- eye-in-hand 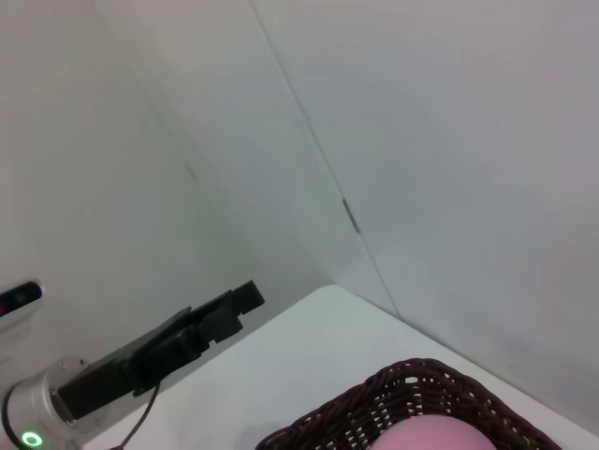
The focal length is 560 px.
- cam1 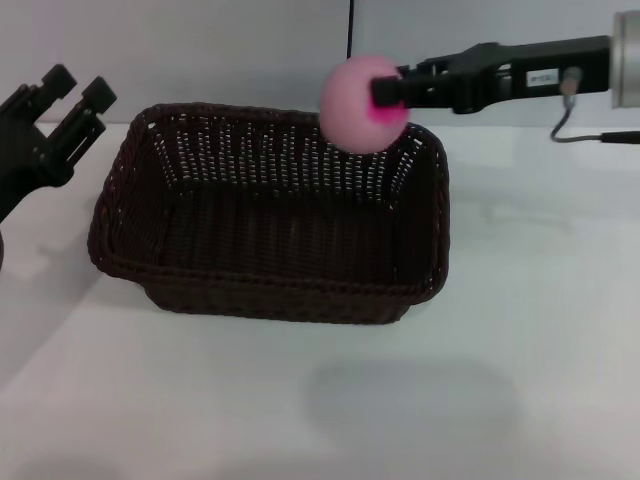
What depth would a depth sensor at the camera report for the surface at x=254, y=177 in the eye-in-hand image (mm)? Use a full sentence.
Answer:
From where the picture was taken, the surface at x=254, y=177 in the eye-in-hand image is about 779 millimeters away.
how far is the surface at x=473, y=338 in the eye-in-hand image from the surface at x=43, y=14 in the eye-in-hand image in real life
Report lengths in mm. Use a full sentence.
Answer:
Going straight from the surface at x=43, y=14 in the eye-in-hand image to the surface at x=473, y=338 in the eye-in-hand image covers 762 millimeters.
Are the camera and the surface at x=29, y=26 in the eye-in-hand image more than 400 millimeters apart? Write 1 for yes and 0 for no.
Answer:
1
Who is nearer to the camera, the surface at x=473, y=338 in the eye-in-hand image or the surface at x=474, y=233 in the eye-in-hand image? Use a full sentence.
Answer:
Out of the surface at x=473, y=338 in the eye-in-hand image and the surface at x=474, y=233 in the eye-in-hand image, closest to the camera is the surface at x=474, y=233 in the eye-in-hand image.
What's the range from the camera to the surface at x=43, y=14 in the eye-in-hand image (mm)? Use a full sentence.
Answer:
The distance from the camera to the surface at x=43, y=14 in the eye-in-hand image is 852 millimeters.
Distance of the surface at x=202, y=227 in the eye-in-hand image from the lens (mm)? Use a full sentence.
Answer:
The camera is separated from the surface at x=202, y=227 in the eye-in-hand image by 1046 millimeters.
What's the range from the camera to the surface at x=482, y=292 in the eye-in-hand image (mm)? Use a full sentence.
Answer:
From where the picture was taken, the surface at x=482, y=292 in the eye-in-hand image is about 452 millimeters away.
